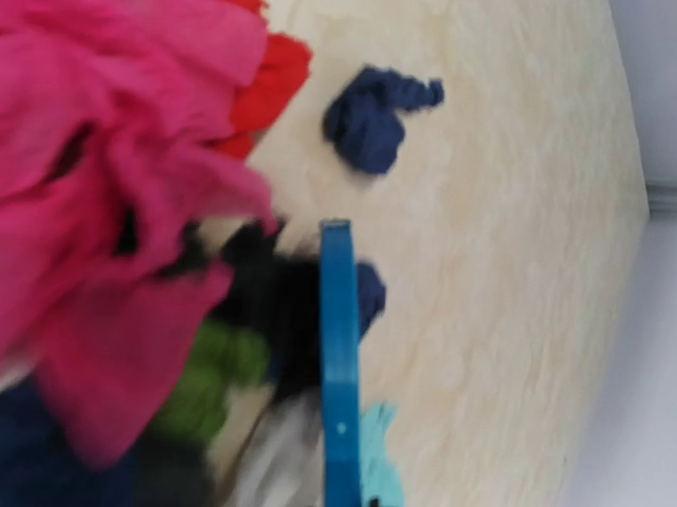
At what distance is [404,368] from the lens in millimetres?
256

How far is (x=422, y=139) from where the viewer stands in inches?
9.67

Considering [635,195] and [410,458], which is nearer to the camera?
[410,458]

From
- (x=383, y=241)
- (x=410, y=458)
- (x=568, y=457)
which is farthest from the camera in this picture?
(x=568, y=457)

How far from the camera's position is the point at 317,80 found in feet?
0.633

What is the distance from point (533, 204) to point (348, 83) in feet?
0.644

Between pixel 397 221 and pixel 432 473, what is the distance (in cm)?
15.0

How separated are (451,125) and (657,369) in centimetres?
44.0

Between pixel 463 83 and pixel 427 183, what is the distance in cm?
6.1

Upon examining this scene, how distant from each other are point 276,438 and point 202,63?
0.133 meters

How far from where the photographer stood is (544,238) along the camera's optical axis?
0.368 meters

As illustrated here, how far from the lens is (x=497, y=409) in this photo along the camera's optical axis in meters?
0.343

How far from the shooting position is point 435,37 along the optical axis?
0.245 meters

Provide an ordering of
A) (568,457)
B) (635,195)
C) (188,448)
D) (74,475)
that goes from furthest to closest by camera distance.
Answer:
(635,195)
(568,457)
(188,448)
(74,475)

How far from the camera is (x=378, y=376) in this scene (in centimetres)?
24.0

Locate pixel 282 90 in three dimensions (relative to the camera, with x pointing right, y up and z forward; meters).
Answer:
(-0.015, 0.050, 0.159)

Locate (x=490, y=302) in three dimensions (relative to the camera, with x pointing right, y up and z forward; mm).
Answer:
(94, -29, 314)

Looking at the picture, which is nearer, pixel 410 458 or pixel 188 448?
pixel 188 448

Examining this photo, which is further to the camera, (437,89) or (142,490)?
(437,89)

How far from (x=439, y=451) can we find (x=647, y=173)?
55.2 cm

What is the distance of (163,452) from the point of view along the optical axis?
0.466ft

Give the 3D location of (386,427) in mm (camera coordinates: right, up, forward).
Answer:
(25, -82, 247)

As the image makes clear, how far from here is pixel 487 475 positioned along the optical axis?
345 mm
